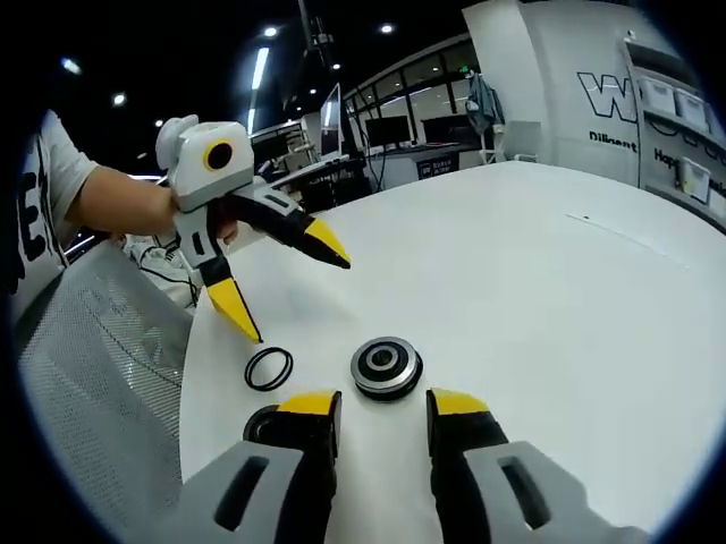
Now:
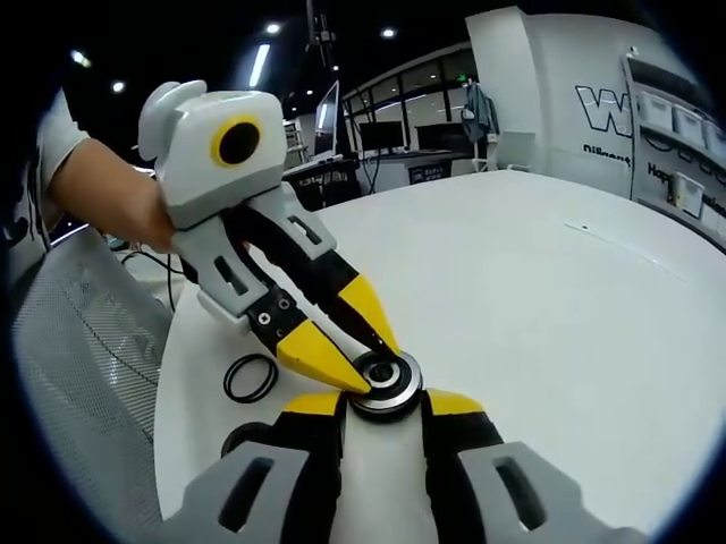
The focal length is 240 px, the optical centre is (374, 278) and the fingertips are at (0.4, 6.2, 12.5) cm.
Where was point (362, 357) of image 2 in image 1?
[366, 346]
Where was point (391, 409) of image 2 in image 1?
[391, 388]
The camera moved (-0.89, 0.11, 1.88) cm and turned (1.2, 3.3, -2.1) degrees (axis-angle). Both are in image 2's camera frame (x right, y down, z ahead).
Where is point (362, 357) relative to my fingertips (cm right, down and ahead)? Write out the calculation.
Match in image 1: (366, 346)
Lens distortion: small
Corrected for the turn = (366, 346) rotated by (-1.2, -3.3, 2.1) degrees = (349, 351)
Parallax in x = 349 - 362 = -13 px
Pixels from centre = 349 - 374 = -25 px
Depth = (focal length × move right - pixels from centre × move ahead) / parallax = (240 × (-0.89) - (-25) × 1.88) / (-13) = (-213.6 - (-47)) / (-13) = -166.6 / (-13) = 12.8 cm
Right of the camera ≈ -0.7 cm
Down from the camera ≈ 4.4 cm
Offset = (right, down, depth) - fingertips = (-0.7, 4.4, 12.8) - (0.4, 6.2, 12.5) = (-1.1, -1.8, 0.3) cm
Would closing now pinch that exact spot? maybe
